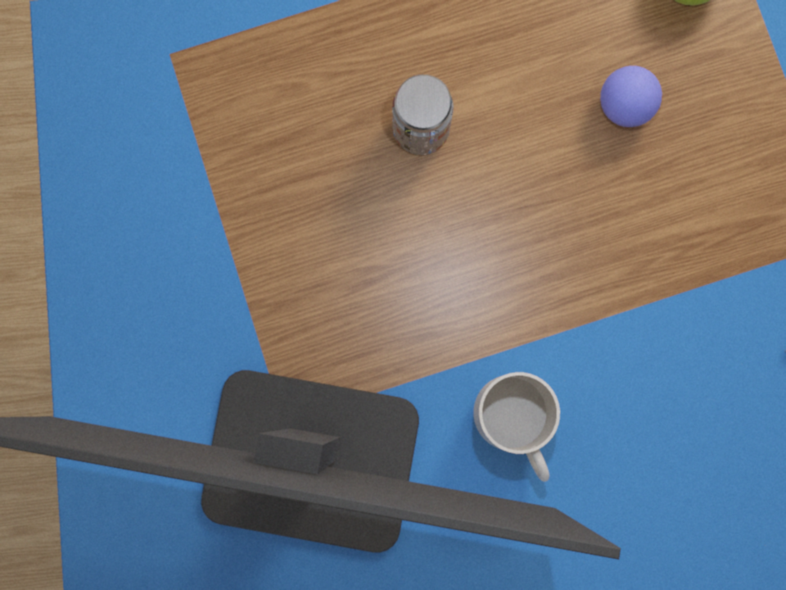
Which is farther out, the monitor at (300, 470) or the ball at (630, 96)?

The ball

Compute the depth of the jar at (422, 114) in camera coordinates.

1110 mm

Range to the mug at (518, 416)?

1178 mm

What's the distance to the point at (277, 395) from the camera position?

1175 mm

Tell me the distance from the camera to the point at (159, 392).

1186 mm

